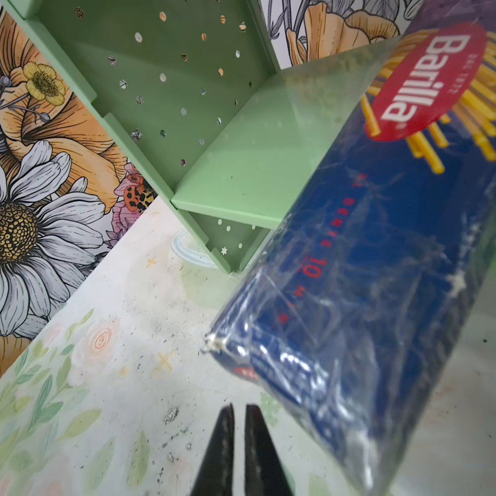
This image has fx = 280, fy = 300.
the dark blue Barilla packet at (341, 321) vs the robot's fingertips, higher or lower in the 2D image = Higher.
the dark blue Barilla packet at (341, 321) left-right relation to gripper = Right.
